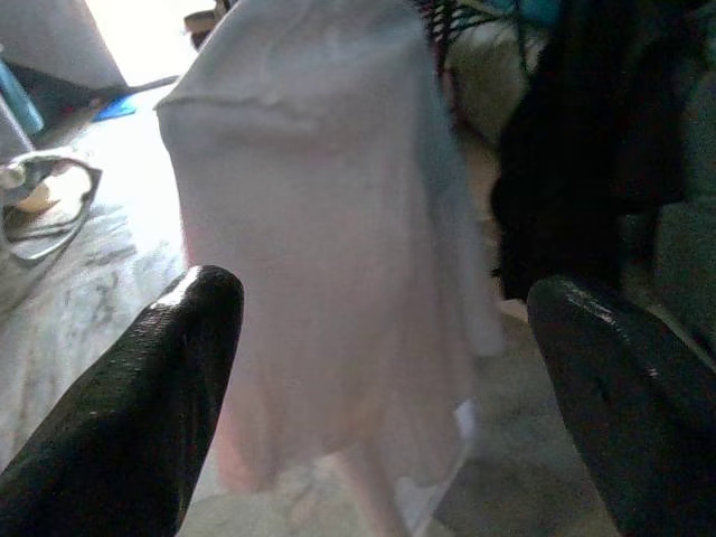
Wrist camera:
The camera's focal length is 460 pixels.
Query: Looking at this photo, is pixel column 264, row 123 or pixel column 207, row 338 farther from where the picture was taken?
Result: pixel column 264, row 123
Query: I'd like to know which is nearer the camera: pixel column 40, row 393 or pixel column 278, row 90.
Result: pixel column 278, row 90
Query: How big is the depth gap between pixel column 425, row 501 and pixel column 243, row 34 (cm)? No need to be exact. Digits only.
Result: 42
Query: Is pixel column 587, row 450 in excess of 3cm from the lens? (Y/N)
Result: Y.
